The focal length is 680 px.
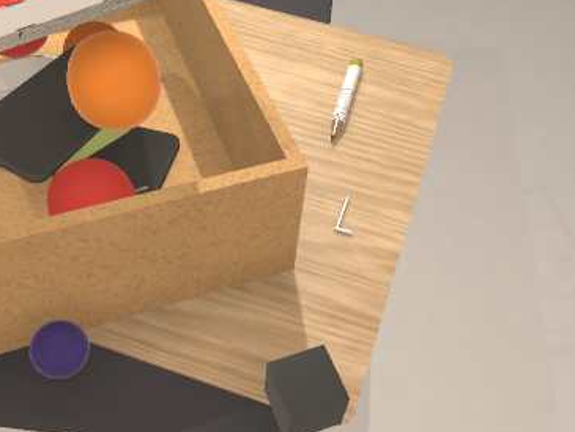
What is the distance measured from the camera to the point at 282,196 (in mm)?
464

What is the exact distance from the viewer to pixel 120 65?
0.47m

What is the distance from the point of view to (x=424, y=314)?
5.044ft

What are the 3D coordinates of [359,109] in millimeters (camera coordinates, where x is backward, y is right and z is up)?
(-666, 70, 103)

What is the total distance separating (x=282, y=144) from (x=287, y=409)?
0.568 feet

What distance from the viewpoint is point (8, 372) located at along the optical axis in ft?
1.55

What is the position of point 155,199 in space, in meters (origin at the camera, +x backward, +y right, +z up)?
(-0.424, -0.083, 0.010)

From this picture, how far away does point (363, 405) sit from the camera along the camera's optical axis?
1389 millimetres

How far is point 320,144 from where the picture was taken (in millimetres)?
633

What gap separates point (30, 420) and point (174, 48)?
0.40 m

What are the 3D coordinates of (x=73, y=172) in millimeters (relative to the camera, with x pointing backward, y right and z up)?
(-476, -150, 30)

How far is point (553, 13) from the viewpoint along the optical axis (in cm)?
230.6

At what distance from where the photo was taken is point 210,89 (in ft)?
2.01

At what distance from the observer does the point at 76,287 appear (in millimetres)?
454
